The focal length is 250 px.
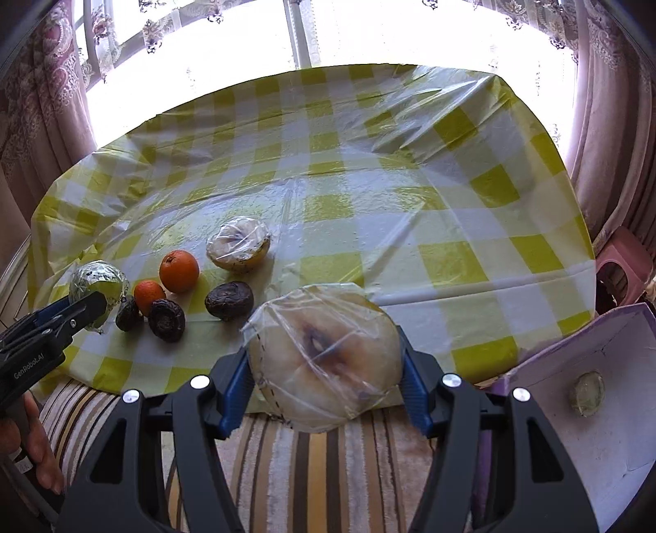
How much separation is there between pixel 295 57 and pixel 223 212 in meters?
0.544

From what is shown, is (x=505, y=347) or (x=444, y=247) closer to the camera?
(x=505, y=347)

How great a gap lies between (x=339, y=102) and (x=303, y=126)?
101 millimetres

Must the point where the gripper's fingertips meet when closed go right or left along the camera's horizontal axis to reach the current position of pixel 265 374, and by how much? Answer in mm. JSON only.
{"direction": "left", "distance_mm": 25}

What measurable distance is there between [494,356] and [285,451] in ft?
0.520

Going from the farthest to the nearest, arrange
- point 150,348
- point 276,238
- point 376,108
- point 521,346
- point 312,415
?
point 376,108 → point 276,238 → point 150,348 → point 521,346 → point 312,415

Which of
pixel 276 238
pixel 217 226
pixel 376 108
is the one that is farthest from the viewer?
pixel 376 108

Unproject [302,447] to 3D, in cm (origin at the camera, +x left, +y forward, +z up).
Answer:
(1.6, 13.3, -11.4)

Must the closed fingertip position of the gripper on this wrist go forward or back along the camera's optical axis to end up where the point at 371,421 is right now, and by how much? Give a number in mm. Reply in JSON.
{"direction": "forward", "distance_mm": 21}

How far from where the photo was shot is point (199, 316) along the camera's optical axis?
0.692ft

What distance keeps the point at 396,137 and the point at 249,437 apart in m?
0.447

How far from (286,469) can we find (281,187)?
0.337 meters

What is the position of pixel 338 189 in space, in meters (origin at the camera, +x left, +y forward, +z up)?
(-0.015, 0.323, 0.106)

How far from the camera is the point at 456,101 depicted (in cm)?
28.7

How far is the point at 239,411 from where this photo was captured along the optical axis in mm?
76

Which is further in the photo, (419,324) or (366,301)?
(419,324)

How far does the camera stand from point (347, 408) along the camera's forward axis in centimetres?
8.3

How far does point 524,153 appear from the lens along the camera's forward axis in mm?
223

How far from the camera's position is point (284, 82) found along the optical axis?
47.3 cm

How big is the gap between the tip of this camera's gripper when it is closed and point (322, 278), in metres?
0.097

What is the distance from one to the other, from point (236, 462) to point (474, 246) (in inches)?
10.76

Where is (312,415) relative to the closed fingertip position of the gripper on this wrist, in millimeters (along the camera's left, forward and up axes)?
(6, -48, -16)

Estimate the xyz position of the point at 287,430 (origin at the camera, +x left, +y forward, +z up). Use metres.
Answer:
(0.027, 0.144, -0.108)

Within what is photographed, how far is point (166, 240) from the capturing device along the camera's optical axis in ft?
1.016

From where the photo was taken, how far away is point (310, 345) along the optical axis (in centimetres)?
9.5

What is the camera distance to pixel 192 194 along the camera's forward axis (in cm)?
40.1

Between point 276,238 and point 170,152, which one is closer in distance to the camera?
point 276,238
